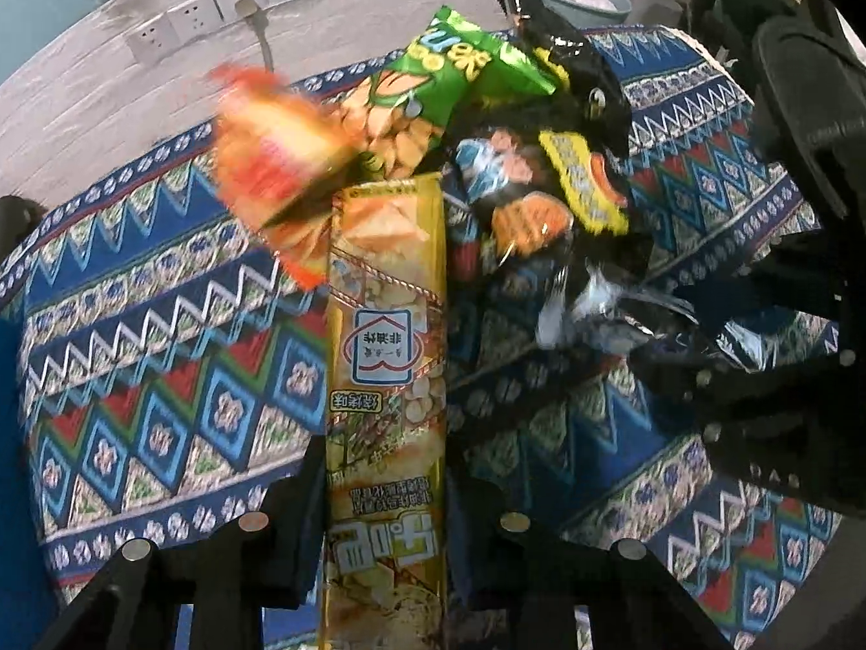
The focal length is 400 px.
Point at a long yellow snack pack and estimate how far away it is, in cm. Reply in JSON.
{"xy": [387, 426], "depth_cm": 10.6}
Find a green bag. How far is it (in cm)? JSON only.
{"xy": [448, 70], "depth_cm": 14.3}
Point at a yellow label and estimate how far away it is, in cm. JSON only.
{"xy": [571, 180], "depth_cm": 15.7}
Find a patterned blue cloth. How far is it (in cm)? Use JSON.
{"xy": [158, 374], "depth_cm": 16.8}
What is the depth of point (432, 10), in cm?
59.8
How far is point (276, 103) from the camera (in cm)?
12.2
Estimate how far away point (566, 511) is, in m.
0.14
